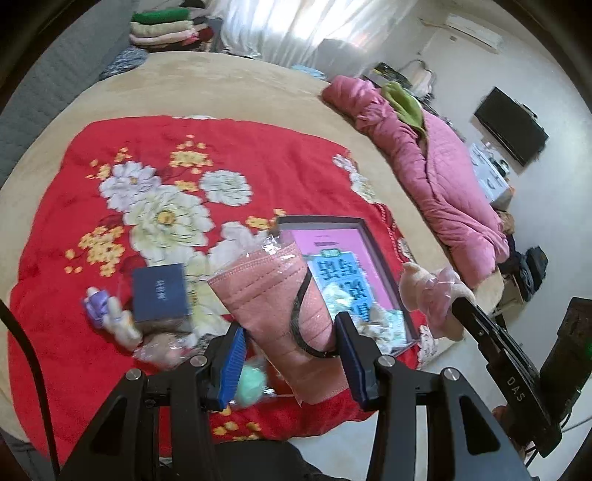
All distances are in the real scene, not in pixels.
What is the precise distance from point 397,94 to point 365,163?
1.893 feet

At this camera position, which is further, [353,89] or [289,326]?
[353,89]

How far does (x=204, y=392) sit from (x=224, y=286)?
1.91 inches

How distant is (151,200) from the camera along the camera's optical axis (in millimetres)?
360

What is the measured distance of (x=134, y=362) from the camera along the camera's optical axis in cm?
22.9

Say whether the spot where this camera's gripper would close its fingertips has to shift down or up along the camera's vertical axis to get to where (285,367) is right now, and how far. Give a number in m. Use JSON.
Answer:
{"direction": "down", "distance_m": 0.022}

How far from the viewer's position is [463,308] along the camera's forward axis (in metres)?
0.150

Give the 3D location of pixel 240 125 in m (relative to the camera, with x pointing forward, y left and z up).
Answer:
(0.562, 0.153, 0.382)

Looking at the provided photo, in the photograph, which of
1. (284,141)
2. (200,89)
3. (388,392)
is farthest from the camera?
(200,89)

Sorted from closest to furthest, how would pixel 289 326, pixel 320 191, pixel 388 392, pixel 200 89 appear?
1. pixel 388 392
2. pixel 289 326
3. pixel 320 191
4. pixel 200 89

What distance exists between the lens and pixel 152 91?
21.73 inches

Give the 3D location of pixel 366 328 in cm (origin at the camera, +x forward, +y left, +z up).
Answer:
(33.6, -11.4, -11.0)

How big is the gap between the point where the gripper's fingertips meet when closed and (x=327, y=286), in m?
0.259

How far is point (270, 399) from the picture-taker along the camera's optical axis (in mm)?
275

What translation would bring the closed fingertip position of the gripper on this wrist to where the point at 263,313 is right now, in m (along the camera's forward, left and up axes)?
(-0.028, 0.014, 0.009)

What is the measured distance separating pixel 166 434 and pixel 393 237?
2.059 ft

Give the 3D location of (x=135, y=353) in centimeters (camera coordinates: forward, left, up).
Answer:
(21.5, 19.7, -11.8)

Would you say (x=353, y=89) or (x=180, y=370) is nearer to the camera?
(x=180, y=370)

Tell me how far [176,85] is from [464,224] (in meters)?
1.225

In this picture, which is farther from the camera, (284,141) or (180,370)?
(284,141)

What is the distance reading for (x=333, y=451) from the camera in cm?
67.8

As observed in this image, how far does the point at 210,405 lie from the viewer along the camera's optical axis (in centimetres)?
6.2

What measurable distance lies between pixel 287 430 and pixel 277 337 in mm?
272

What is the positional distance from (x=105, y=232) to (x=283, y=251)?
0.372 m

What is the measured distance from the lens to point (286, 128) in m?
0.649

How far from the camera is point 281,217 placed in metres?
0.414

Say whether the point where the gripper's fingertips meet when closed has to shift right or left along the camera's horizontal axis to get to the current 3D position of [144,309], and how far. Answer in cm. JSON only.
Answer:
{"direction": "left", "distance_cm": 17.7}
